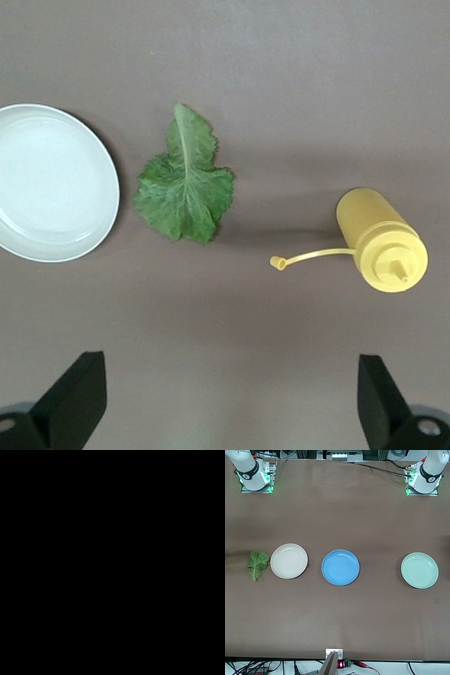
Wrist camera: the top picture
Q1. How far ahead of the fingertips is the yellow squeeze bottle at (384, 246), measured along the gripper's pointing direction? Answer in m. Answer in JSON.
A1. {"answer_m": 0.221}

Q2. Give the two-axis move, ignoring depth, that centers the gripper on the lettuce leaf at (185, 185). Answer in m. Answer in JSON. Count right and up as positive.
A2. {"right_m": -0.081, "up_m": 0.045}

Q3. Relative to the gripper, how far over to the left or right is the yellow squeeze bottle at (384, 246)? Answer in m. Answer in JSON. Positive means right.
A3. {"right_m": 0.120}

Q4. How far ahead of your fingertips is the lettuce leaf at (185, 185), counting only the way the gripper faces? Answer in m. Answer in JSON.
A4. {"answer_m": 0.367}

